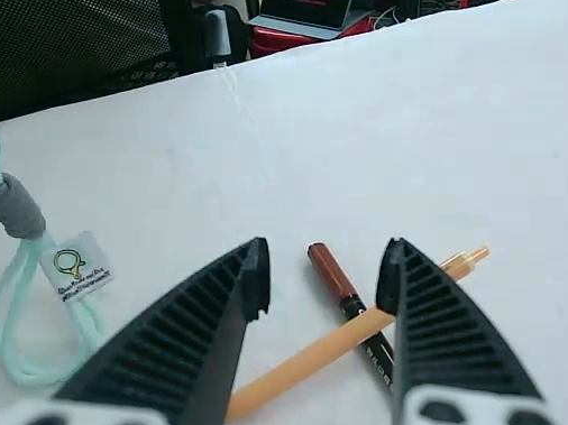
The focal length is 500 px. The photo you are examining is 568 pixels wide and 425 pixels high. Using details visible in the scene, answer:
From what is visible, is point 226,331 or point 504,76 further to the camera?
point 504,76

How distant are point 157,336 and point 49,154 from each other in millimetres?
379

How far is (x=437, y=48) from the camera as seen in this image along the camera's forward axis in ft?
1.650

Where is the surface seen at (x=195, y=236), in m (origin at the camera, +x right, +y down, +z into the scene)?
(-0.057, 0.015, 0.329)

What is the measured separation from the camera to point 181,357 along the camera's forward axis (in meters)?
0.096

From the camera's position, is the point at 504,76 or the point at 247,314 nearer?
the point at 247,314

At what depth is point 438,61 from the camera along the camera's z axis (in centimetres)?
48.3

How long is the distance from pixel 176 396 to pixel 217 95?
0.419 m

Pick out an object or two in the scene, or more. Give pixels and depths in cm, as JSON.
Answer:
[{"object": "pencil", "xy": [317, 356], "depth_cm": 23.0}, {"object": "pen", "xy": [333, 276], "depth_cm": 27.1}]

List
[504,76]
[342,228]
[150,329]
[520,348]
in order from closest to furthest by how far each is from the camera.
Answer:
1. [150,329]
2. [520,348]
3. [342,228]
4. [504,76]

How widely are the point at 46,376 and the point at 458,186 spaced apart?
26.5 centimetres

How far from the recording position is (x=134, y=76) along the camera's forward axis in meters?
0.736

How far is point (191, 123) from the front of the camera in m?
0.443

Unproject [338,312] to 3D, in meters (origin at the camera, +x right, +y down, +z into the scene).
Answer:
(0.029, 0.053, 0.268)

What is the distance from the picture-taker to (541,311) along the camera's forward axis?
25.4 centimetres

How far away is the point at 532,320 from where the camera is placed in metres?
0.250

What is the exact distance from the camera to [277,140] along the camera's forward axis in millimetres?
406

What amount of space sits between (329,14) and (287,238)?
102.0 cm
